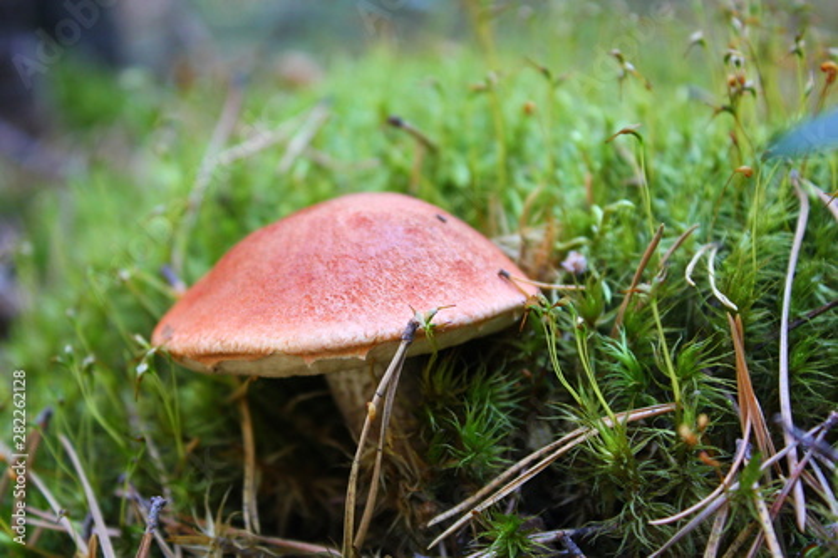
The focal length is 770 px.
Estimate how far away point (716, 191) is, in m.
0.170
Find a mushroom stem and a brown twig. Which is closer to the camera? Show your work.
Mushroom stem: at (364, 391), depth ≈ 15.7 cm
Brown twig: at (362, 439), depth ≈ 13.0 cm
Compare the depths: 13.0 < 15.7
Answer: brown twig
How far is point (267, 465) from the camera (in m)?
0.170
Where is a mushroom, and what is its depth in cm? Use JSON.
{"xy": [341, 294], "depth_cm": 13.2}
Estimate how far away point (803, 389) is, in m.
0.139
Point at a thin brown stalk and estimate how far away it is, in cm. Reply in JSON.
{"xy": [785, 349], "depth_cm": 13.7}
